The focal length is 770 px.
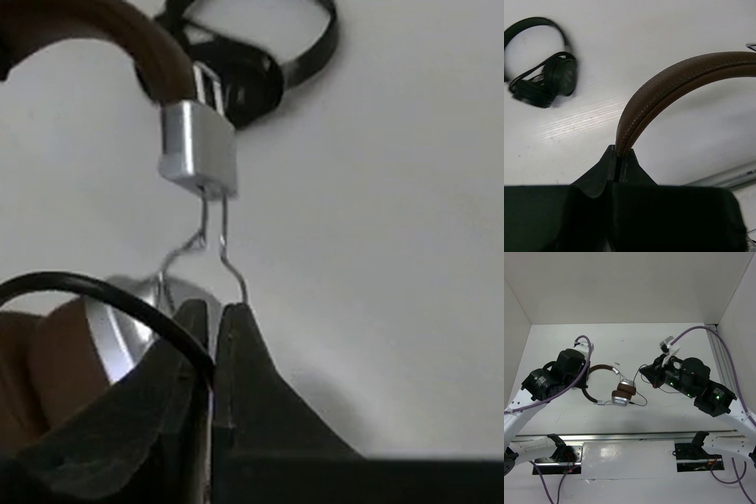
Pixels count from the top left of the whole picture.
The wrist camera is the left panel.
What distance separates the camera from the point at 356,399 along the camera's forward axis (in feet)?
1.590

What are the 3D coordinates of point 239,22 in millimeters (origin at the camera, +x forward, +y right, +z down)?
(638, -11, -194)

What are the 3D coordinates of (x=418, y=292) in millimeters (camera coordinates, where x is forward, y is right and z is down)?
(505, 109, 26)

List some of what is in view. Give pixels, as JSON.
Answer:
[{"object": "thin black cable", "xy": [63, 284]}]

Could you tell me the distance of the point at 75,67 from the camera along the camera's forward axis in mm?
658

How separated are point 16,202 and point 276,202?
8.33 inches

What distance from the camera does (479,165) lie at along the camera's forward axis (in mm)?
536

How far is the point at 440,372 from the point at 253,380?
0.401 m

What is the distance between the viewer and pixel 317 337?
507mm

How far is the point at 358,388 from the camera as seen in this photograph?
1.599 ft

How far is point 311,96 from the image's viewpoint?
1.939ft

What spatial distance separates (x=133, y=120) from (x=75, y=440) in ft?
1.827

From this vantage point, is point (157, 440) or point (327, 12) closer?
point (157, 440)

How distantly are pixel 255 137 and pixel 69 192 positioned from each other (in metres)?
0.152

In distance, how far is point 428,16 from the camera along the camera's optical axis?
0.601 meters

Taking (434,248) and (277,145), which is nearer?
(434,248)

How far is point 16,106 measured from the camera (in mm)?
652

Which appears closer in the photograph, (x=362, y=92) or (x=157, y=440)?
(x=157, y=440)
